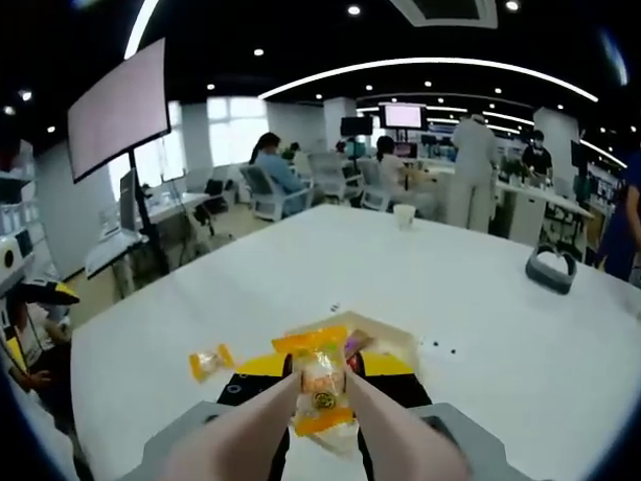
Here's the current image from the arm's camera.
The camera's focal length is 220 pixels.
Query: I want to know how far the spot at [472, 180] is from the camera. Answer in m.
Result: 1.596 metres.
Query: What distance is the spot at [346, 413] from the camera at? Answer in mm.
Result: 93 millimetres.
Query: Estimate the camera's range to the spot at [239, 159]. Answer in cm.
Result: 480.7 centimetres.
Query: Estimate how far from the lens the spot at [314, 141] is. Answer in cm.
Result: 611.9 centimetres.
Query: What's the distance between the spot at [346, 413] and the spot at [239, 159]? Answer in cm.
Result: 548.9 centimetres.
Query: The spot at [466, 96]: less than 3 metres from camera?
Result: No.
